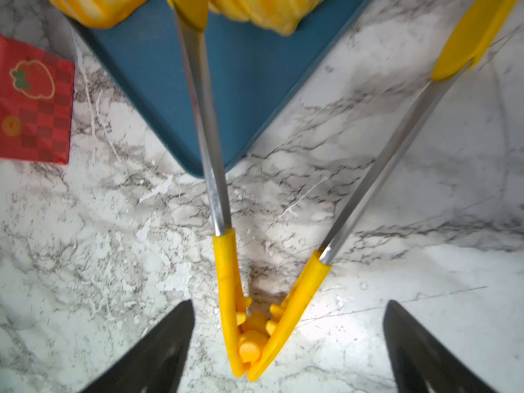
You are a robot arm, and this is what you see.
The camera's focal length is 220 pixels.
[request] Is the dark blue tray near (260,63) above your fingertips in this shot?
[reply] yes
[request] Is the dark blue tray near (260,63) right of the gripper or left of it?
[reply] left
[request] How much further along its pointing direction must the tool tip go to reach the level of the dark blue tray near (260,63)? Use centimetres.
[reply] ~14.2 centimetres
